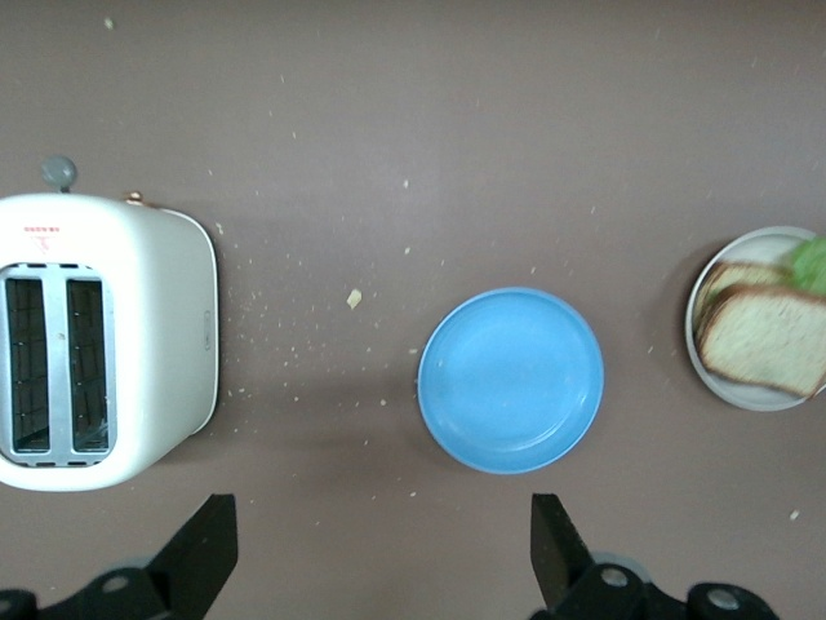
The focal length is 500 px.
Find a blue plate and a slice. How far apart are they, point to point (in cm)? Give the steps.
Blue plate: pixel (511, 377), depth ~ 54.5 cm
Slice: pixel (762, 336), depth ~ 50.8 cm
Gap in the image plane ~ 25.5 cm
Depth gap = 54.5 - 50.8 = 3.7 cm
Distance = sqrt(gap in the image plane**2 + depth gap**2) = sqrt(25.5**2 + 3.7**2) = 25.8 cm
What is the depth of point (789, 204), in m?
0.552
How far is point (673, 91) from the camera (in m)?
0.531
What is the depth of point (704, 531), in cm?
58.3
